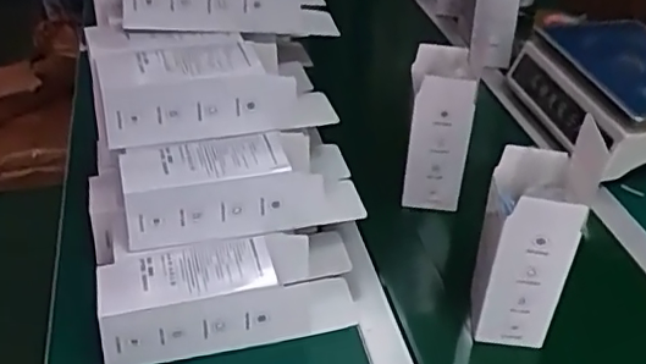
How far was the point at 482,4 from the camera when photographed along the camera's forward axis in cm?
102.9

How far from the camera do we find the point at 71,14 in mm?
2205

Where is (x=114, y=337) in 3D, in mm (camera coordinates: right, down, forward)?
(-185, 138, 634)

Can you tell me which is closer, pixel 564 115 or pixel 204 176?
pixel 204 176

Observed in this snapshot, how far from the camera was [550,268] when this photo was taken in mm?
625

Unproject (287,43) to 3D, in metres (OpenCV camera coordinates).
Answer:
(-0.047, -0.187, 0.917)

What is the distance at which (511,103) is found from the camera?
3.416 ft

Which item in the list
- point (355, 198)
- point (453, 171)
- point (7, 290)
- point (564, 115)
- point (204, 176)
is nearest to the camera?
point (204, 176)

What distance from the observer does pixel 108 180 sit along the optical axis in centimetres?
77.6

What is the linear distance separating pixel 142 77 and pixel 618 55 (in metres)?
0.676

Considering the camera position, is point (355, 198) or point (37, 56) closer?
point (355, 198)

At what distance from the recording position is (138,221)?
674mm

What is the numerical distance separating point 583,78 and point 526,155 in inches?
14.46

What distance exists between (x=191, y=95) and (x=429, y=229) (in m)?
0.357

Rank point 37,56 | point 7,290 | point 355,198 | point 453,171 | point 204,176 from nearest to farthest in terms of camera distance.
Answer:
point 204,176
point 355,198
point 453,171
point 7,290
point 37,56

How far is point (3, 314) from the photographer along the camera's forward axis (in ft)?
6.060

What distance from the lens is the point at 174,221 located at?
0.675 m

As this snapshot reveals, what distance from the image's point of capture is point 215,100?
2.285 ft

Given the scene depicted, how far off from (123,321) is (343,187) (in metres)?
0.271

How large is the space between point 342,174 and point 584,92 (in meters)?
0.385

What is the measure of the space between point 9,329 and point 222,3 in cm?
140.5

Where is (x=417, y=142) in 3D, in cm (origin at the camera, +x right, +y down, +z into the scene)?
(11.2, -4.7, 80.6)

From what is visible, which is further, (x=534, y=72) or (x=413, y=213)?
(x=534, y=72)
